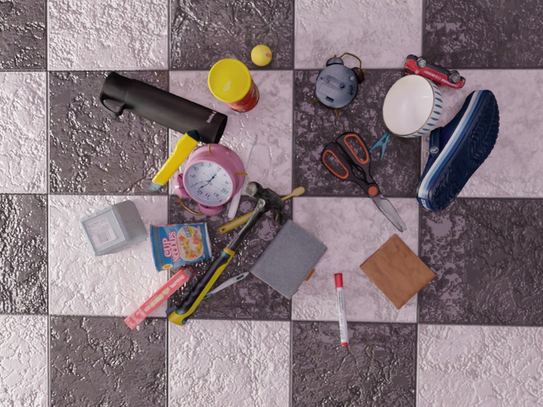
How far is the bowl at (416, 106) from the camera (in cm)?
113.5
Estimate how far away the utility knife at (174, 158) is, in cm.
117.6
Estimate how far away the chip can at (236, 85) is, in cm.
109.1
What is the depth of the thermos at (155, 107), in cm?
117.3
